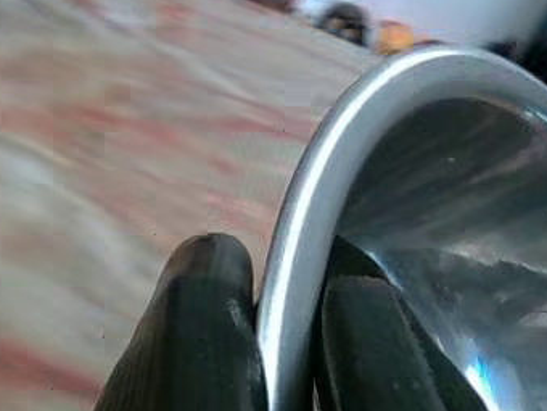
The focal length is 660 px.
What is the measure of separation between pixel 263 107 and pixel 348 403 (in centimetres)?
51.0

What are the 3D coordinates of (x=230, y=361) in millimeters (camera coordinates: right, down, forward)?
(-4, 15, 63)

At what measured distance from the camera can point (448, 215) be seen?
136 millimetres

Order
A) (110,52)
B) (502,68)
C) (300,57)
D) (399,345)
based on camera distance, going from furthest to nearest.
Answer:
1. (300,57)
2. (110,52)
3. (502,68)
4. (399,345)

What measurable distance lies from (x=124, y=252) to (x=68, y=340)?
6.8 centimetres

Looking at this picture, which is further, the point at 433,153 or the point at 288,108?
the point at 288,108

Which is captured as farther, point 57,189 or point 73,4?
point 73,4

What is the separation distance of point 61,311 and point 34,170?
0.105 metres

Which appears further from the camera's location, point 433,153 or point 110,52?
point 110,52

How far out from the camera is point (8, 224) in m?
0.287

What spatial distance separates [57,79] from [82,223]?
169mm

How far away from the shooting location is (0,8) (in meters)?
0.508

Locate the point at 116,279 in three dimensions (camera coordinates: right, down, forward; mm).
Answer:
(-70, 33, 286)

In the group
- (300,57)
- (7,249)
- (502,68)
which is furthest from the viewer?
(300,57)

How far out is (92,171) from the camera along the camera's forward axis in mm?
354

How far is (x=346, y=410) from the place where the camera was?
6.3 cm

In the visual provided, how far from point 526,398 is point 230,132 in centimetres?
36.6

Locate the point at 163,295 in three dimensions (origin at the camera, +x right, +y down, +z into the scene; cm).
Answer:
(-1.2, 1.0, 7.2)

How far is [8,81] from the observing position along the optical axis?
1.327ft

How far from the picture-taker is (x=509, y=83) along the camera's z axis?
0.388ft

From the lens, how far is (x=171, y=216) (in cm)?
34.8

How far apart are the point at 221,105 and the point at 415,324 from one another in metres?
0.466

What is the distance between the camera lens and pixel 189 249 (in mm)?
80
